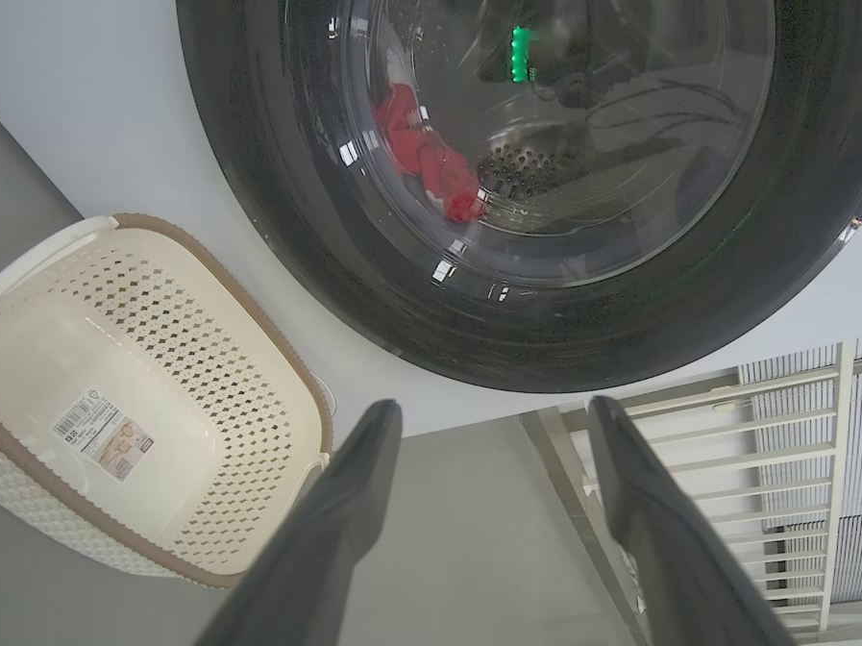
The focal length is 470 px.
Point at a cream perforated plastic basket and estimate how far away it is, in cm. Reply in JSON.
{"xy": [119, 402], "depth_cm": 45.8}
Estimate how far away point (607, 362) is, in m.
0.427
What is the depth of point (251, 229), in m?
0.427
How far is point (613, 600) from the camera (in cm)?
227.2
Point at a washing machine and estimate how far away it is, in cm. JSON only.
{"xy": [542, 200], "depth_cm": 44.3}
